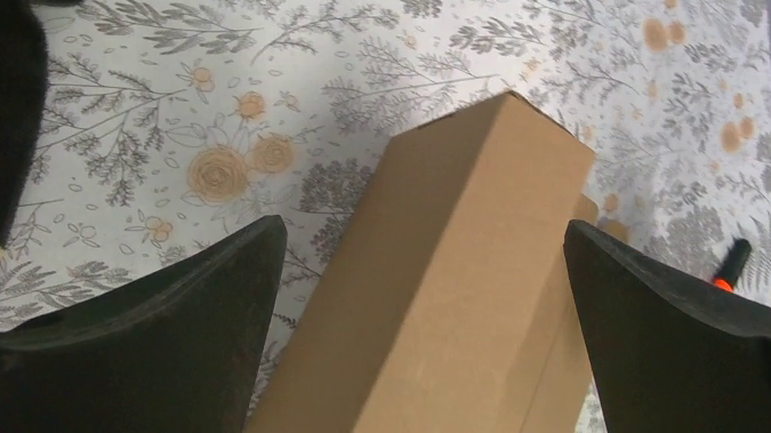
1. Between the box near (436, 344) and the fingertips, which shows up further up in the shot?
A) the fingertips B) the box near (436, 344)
A) the fingertips
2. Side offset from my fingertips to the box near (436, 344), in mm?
3 millimeters right.
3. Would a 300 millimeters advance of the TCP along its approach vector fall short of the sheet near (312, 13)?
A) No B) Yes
A) No
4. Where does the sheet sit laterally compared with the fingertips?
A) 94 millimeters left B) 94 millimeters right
A) 94 millimeters left
